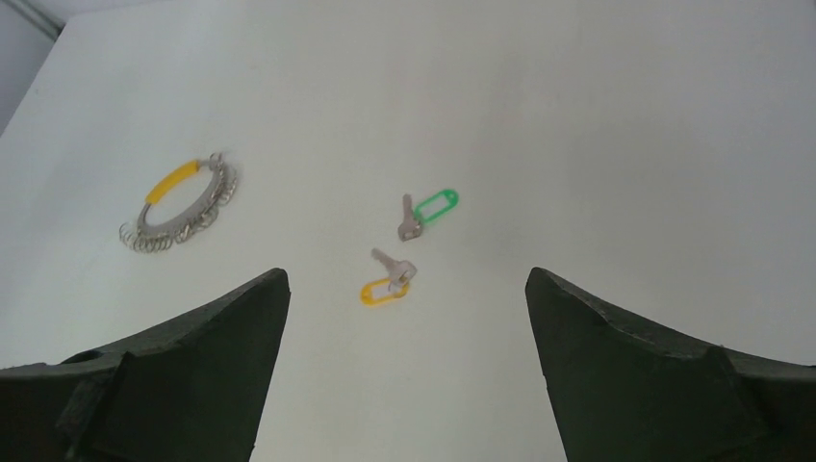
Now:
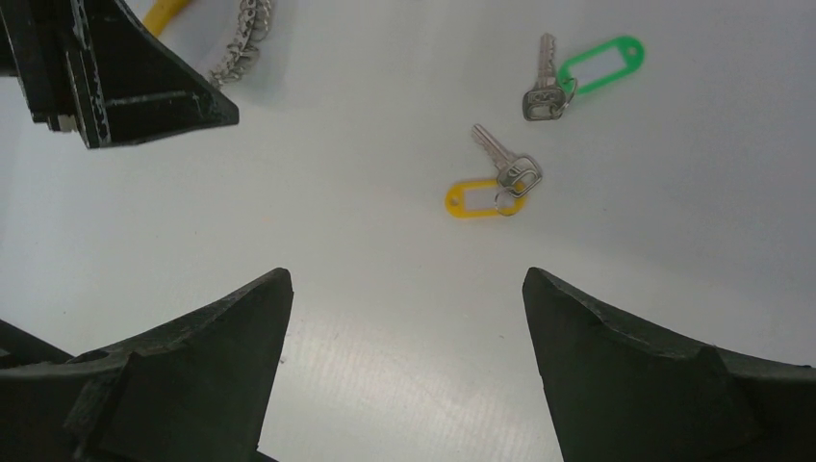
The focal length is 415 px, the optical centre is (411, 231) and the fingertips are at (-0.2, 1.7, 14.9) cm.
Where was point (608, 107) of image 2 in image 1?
[445, 226]
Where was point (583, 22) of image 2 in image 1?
[423, 185]
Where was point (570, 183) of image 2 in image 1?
[433, 272]
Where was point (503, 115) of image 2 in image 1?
[387, 240]
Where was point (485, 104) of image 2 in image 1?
[376, 236]
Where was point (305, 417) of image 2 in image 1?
out of view
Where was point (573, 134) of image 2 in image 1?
[430, 244]
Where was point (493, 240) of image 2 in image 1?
[393, 315]
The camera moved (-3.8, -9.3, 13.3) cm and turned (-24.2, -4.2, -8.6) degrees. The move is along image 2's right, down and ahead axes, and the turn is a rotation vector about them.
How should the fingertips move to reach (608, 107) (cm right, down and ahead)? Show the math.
Match in image 1: (445, 226)
Lens distortion: small
Corrected for the turn = (445, 226) rotated by (24.2, 4.2, 8.6) degrees = (496, 47)
Parallax in x = 496 − 608 = -112 px
Pixels from centre = 496 − 411 = 85 px
Depth = (focal length × move right − pixels from centre × move ahead) / parallax = (415 × (-3.8) − 85 × 13.3) / (-112) = (-1577 − 1130.5) / (-112) = -2707.5 / (-112) = 24.2 cm
Right of the camera = (x − centre x) × depth / focal length = (608 − 411) × 24.2 / 415 = 11.5 cm
Down from the camera = (y − centre y) × depth / focal length = (107 − 231) × 24.2 / 415 = -7.2 cm
From the fingertips = (right, down, depth) − fingertips = (11.5, -7.2, 24.2) − (-0.2, 1.7, 14.9) = (11.7, -8.9, 9.3) cm
Between the fingers? no
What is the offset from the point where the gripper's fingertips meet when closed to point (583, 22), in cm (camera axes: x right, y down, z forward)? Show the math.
Match in image 1: (423, 185)
Lens distortion: small
Corrected for the turn = (423, 185) rotated by (24.2, 4.2, 8.6) degrees = (481, -8)
Parallax in x = 481 − 583 = -102 px
Pixels from centre = 481 − 411 = 70 px
Depth = (focal length × move right − pixels from centre × move ahead) / parallax = (415 × (-3.8) − 70 × 13.3) / (-102) = (-1577 − 931) / (-102) = -2508 / (-102) = 24.6 cm
Right of the camera ≈ 10.3 cm
Down from the camera ≈ -12.5 cm
From the fingertips = (right, down, depth) − fingertips = (10.3, -12.5, 24.6) − (-0.2, 1.7, 14.9) = (10.5, -14.2, 9.7) cm
Between the fingers? no
